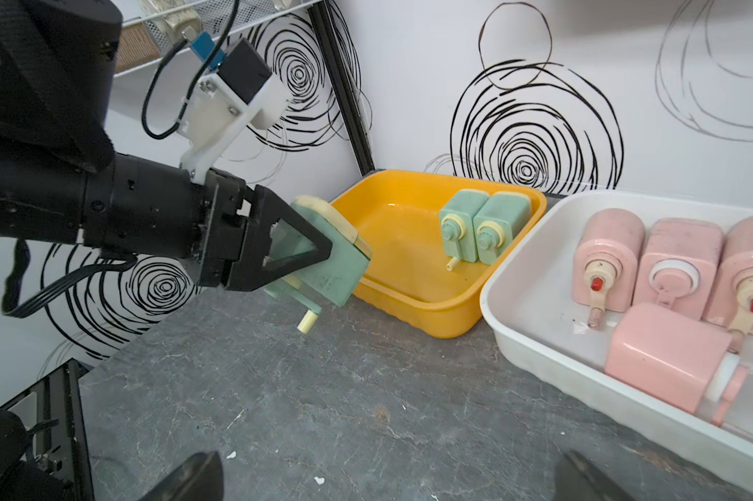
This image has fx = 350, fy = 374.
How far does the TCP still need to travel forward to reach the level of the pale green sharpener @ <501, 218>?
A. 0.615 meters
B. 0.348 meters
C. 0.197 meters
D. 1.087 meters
B. 0.348 meters
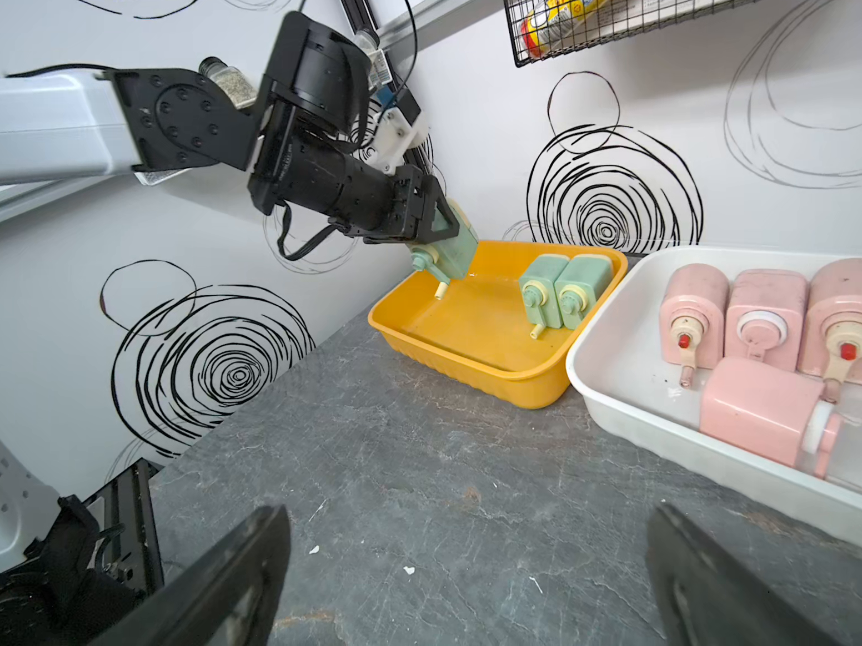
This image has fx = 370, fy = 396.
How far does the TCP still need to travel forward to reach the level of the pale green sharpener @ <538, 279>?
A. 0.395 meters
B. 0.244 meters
A. 0.395 meters
